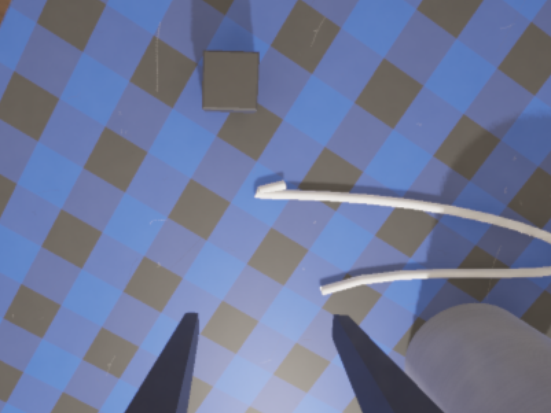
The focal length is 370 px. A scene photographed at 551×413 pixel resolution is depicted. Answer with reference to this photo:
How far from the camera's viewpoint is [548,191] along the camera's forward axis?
0.243 meters

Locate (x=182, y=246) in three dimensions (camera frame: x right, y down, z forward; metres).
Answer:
(-0.058, 0.025, 0.219)

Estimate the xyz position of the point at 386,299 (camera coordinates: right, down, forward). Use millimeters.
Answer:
(67, 59, 244)

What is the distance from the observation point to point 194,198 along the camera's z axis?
215mm

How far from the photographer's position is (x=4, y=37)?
0.184 metres

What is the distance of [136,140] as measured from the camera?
20.4cm

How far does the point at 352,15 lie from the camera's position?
8.17 inches

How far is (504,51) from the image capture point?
223 millimetres

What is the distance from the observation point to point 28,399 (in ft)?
0.740

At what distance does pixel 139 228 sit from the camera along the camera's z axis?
214 millimetres
